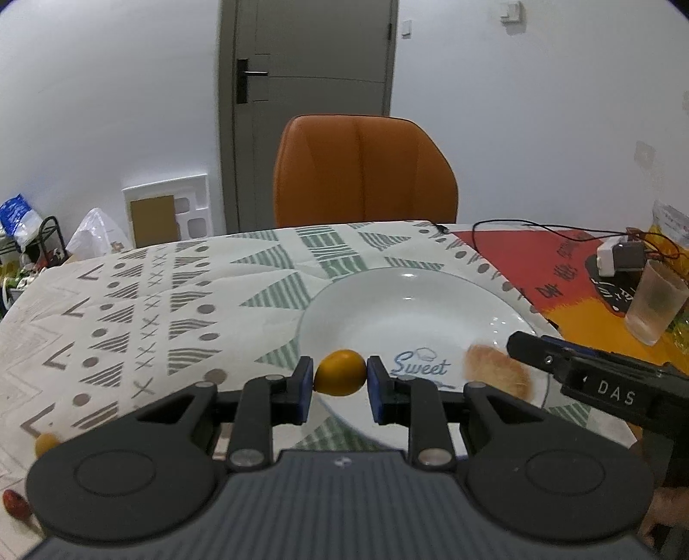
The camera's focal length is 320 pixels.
### What is the distance between the camera and point 538,198 in cm?
The camera is 82.1 centimetres from point 538,198.

### How much distance separates the camera from point 553,52 in cm?
I'd say 57.4 centimetres.

### Which would the camera see as farther away: point 472,104 or point 249,192?
It would be point 249,192.

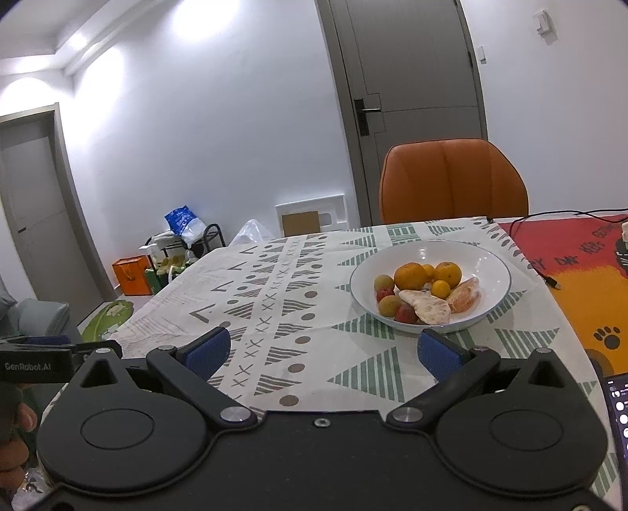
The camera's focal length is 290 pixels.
### What is the distance between the camera and point 562,338 in cm?
The camera is 22.6 centimetres from point 562,338.

### How much distance separates the camera from point 488,382 in cm?
I'd say 7.4 centimetres.

### Which would the camera see as farther away: point 431,154 or point 97,217?
It would be point 97,217.

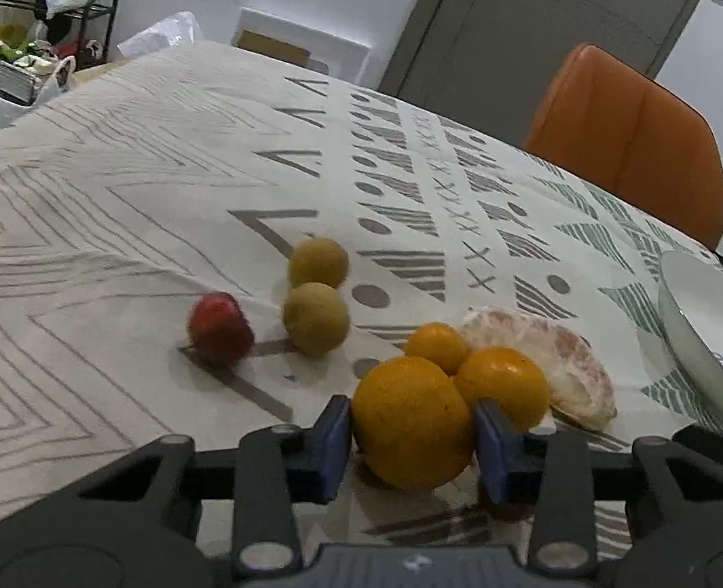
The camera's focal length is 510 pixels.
### What is the distance between the camera and point 33,213 in cm?
The camera is 18.9 centimetres from point 33,213.

### How much distance separates the camera from point 512,476 in cm?
I'd say 9.6 centimetres.

### Which would the camera see as farther away: point 651,548 or point 333,47?
It would be point 333,47.

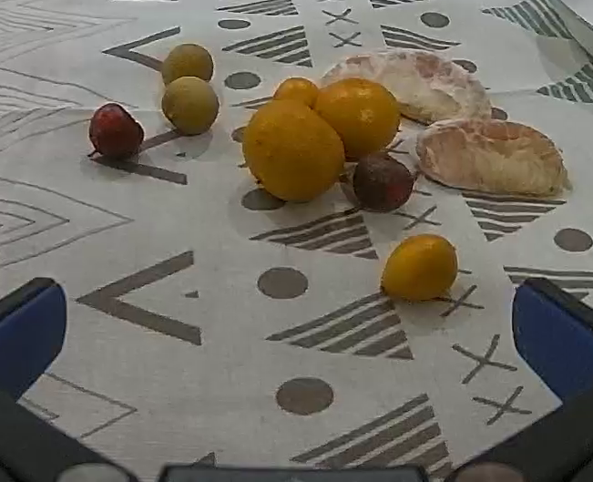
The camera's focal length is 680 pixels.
### What is the distance between the camera and point 174,112 in cm?
The camera is 30.3 centimetres from point 174,112.

### How much distance separates the camera from point 50,170 in cm?
I'd say 28.3 centimetres.

### Which would the camera see as farther away: point 377,280 or point 80,55?
It would be point 80,55.

